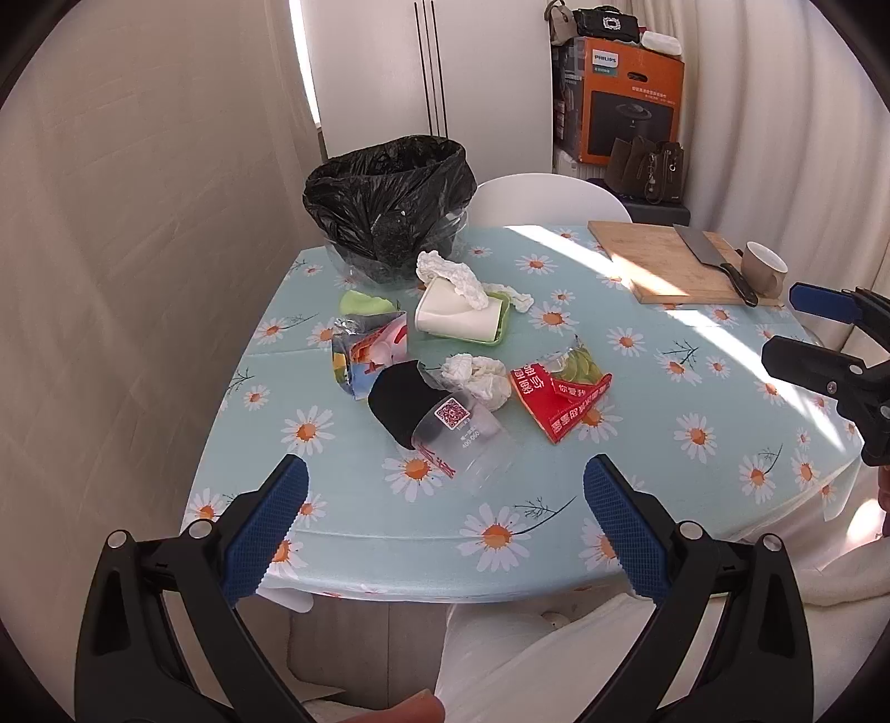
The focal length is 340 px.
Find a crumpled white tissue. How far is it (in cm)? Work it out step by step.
Pixel: (479, 379)
Edges: (445, 360), (511, 394)
Apparent size = sqrt((511 - 445)^2 + (394 - 360)^2) = 74 px
Actual size: about 7.7 cm
Depth = focal length * actual size / apparent size = 340 * 7.7 / 74 = 35.4 cm
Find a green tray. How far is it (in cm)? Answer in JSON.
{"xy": [503, 326], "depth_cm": 40.0}
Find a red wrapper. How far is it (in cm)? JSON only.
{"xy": [557, 401], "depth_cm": 33.3}
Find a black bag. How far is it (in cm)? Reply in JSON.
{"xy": [390, 195], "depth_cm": 37.7}
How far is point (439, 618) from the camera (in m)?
0.794
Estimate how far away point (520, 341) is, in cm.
41.1
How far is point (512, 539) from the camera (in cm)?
25.7
